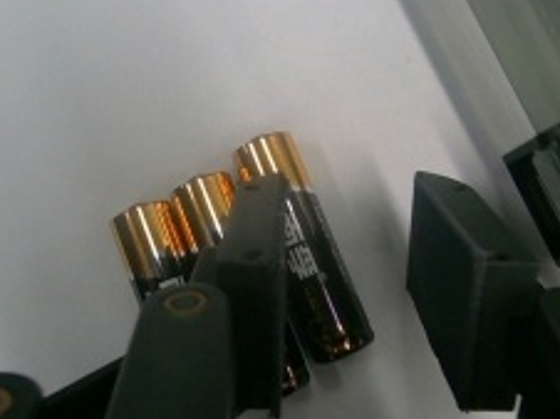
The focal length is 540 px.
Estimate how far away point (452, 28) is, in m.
0.127
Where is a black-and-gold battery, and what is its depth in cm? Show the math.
Location: (328, 313)
Edge pixels: (255, 137), (344, 355)
Apparent size = √((344 - 255)² + (355 - 137)²) = 235 px
Physical size ≈ 5.0 cm
Distance = focal length · physical size / apparent size = 540 · 5.0 / 235 = 11.5 cm
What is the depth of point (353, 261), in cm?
12.3
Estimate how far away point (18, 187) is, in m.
0.131
